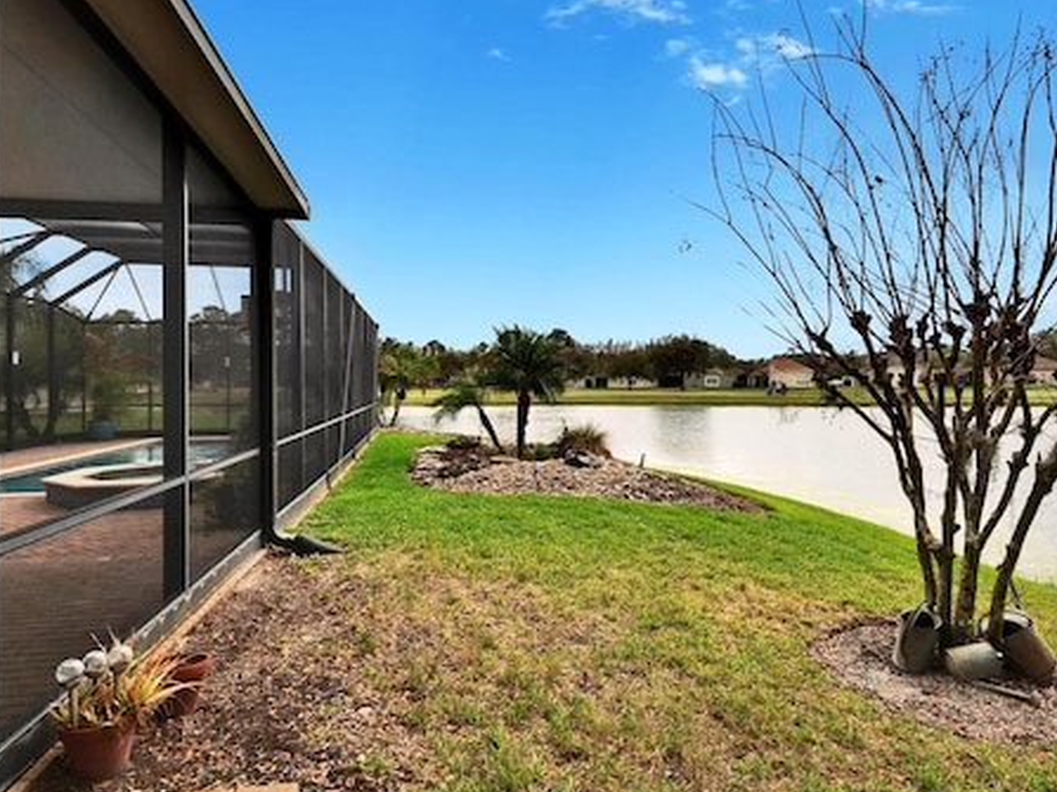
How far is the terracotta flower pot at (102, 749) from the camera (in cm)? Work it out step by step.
Edge pixels: (59, 738), (135, 738)
True size ≈ 25.4 cm
Apparent size = 135 − 59 = 76 px
Focal length ≈ 780 px
Depth = focal length × true size / apparent size = 780 × 25.4 / 76 = 260.7 cm
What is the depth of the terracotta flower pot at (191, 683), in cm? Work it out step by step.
Edge pixels: (199, 652), (172, 718)
True size ≈ 29.2 cm
Apparent size = √((199 − 172)² + (718 − 652)²) = 71 px
Depth = focal length × true size / apparent size = 780 × 29.2 / 71 = 320.8 cm
